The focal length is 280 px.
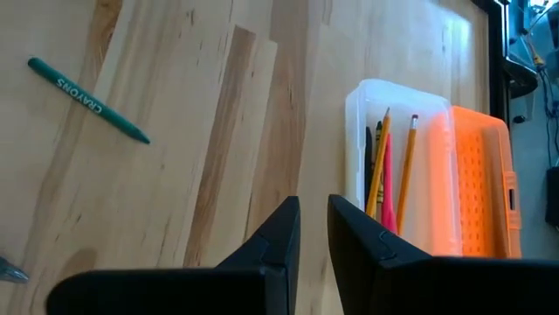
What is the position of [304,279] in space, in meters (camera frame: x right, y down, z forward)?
(0.019, 0.108, 0.251)

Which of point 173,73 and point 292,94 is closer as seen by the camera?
point 173,73

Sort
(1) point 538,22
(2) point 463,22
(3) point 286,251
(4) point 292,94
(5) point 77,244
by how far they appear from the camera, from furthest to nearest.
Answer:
(1) point 538,22
(2) point 463,22
(4) point 292,94
(5) point 77,244
(3) point 286,251

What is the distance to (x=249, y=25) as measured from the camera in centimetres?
26.3

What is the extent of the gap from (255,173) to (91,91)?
13.6cm

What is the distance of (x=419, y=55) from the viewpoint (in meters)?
0.370

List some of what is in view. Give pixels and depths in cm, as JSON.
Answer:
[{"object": "green crayon", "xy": [87, 99], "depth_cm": 19.5}, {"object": "pink marker", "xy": [388, 197], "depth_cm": 29.1}]

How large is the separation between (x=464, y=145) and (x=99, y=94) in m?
0.418

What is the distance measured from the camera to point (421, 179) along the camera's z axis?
328mm

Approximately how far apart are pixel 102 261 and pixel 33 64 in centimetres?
13.7

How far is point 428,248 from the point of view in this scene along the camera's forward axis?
0.318 metres

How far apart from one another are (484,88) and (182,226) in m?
0.466

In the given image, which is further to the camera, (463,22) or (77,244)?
(463,22)

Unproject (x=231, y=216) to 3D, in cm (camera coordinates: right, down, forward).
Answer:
(-4.1, 4.7, 23.1)

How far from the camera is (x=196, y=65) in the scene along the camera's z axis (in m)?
0.236

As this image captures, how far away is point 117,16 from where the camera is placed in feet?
0.699

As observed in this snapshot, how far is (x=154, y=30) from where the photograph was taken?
224mm

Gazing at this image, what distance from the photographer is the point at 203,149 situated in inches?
8.99
